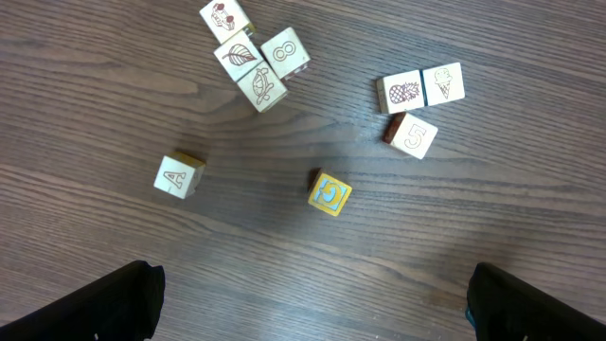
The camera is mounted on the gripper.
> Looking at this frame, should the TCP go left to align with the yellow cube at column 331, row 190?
no
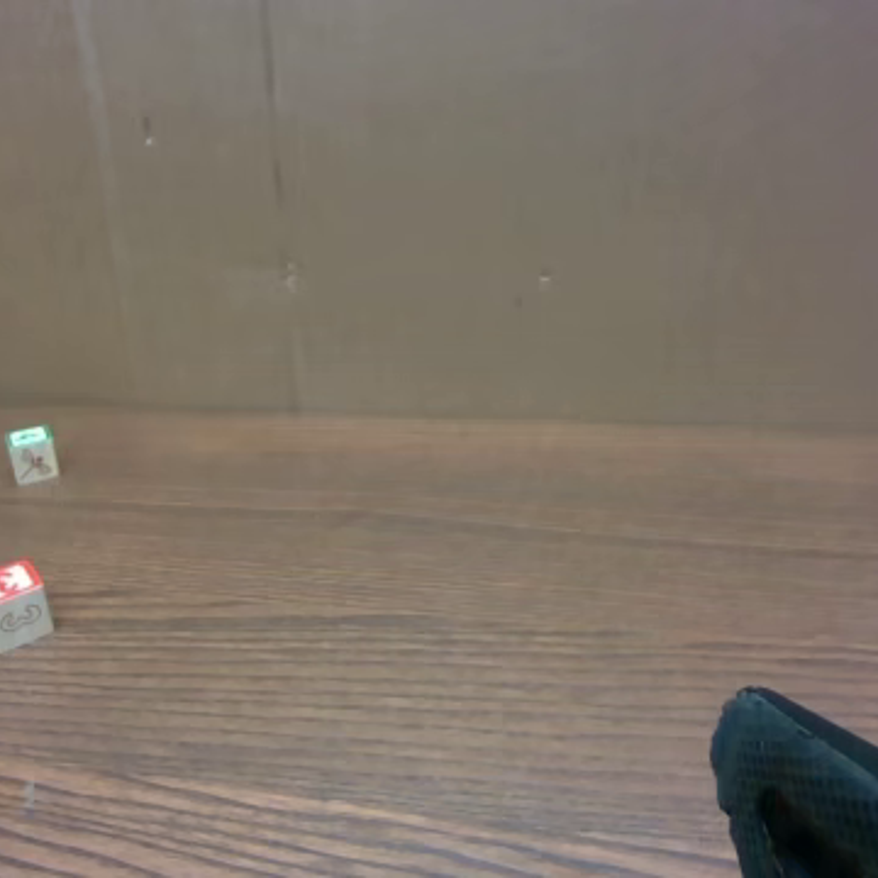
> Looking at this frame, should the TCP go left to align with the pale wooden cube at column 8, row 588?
yes
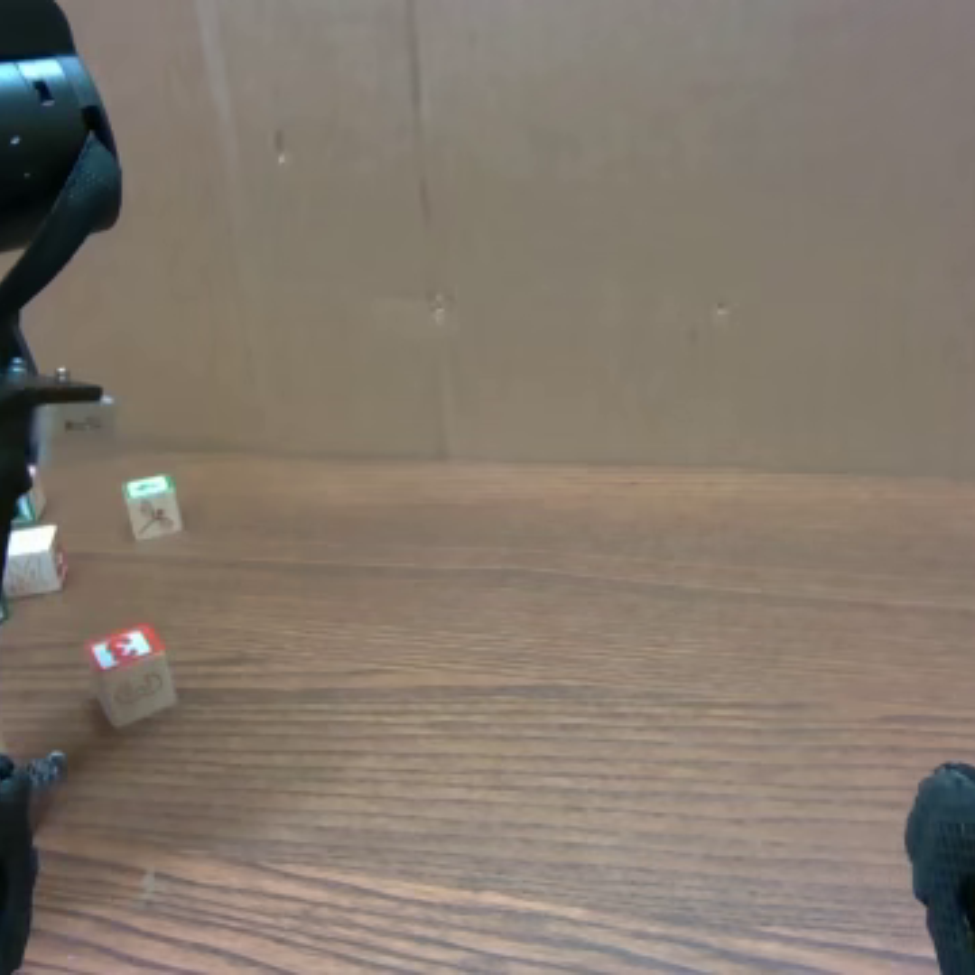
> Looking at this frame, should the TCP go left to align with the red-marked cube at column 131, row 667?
yes
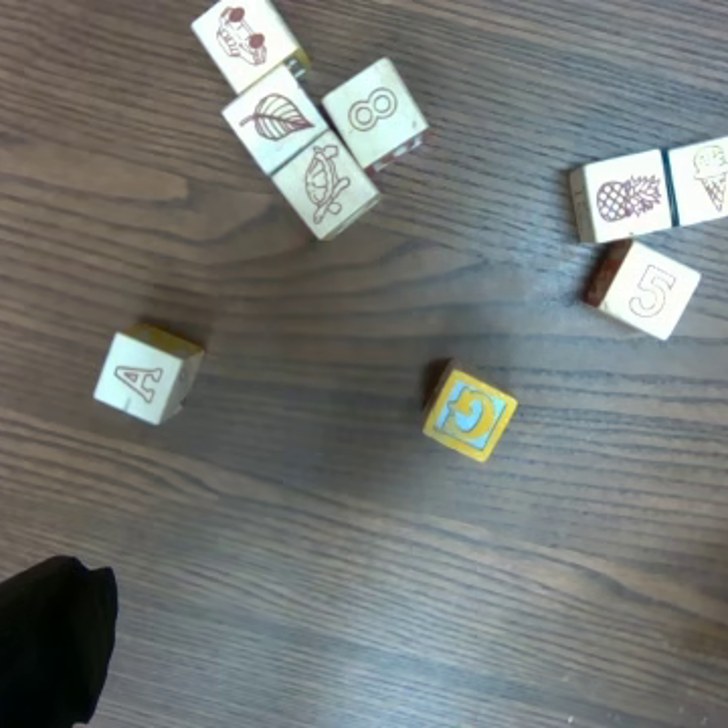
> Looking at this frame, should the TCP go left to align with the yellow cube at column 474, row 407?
no
